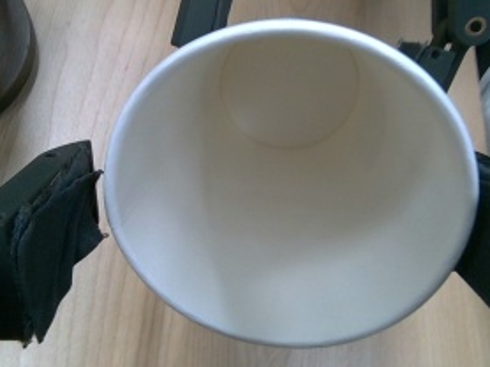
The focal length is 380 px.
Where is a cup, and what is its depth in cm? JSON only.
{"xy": [293, 191], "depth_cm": 11.1}
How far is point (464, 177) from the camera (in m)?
0.07
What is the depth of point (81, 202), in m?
0.08
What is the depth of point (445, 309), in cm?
19.5
